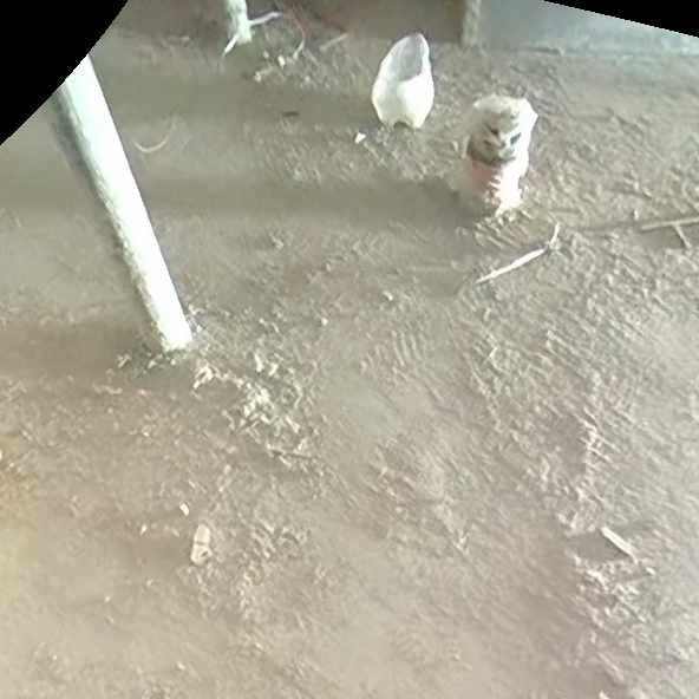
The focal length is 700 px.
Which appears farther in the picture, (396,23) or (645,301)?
(396,23)

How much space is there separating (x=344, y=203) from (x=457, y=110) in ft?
0.805

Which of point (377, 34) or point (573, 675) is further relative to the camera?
point (377, 34)

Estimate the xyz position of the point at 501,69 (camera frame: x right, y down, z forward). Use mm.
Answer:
(223, -413, 1032)

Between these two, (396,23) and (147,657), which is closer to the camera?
(147,657)

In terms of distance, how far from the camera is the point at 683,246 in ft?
2.664

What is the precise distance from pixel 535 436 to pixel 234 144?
1.821 ft

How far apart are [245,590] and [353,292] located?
1.147 ft

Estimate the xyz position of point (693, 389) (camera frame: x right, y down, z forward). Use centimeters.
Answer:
(34.7, 4.0, 70.6)

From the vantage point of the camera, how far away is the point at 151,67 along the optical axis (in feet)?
3.560

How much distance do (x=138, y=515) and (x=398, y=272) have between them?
389mm

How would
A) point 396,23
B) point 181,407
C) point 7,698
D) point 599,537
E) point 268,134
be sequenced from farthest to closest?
point 396,23 → point 268,134 → point 181,407 → point 599,537 → point 7,698

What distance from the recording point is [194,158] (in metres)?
0.919

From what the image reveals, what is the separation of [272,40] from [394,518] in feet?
2.627

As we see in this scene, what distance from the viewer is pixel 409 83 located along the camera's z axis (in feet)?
3.132

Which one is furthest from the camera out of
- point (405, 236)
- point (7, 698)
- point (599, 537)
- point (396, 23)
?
point (396, 23)

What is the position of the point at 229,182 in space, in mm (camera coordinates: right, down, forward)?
(-154, -214, 899)

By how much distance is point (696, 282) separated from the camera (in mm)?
792

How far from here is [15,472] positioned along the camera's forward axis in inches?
26.18

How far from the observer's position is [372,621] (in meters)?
0.581

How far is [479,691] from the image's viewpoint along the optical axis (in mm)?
551

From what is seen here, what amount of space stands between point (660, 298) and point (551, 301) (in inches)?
4.72

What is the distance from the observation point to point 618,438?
67.9cm
